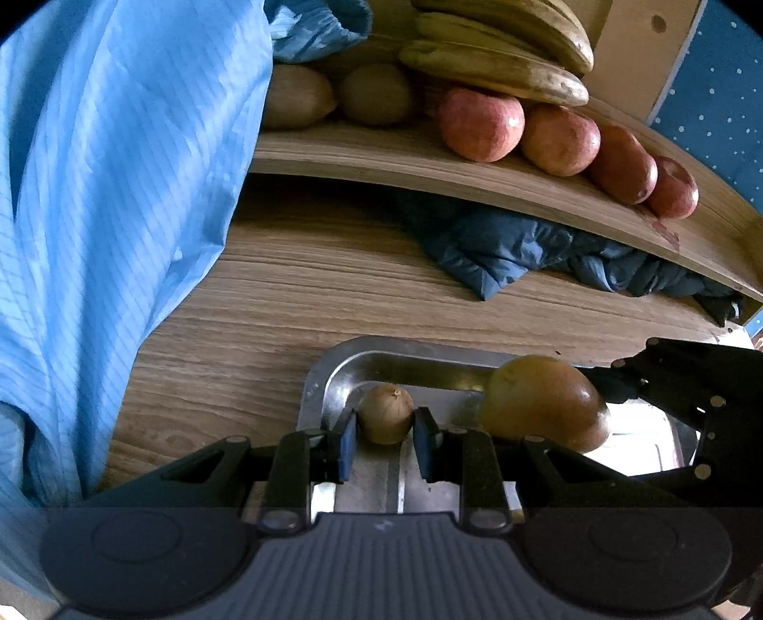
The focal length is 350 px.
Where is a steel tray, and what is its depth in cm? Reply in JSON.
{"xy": [333, 376], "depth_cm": 17.4}
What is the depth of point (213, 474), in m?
0.07
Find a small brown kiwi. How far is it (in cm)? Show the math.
Position in the image: (385, 414)
Edge pixels: (376, 384), (394, 445)
Apparent size = √((394 − 376)² + (445 − 384)²) = 64 px
Real size ≈ 2.9 cm
Distance = focal length × real size ÷ apparent size = 350 × 2.9 ÷ 64 = 15.9 cm
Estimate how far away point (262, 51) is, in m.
0.14
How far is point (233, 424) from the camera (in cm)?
16.5
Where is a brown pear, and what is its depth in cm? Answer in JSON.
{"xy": [544, 403], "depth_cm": 14.7}
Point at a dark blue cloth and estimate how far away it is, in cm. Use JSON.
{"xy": [548, 252], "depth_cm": 25.2}
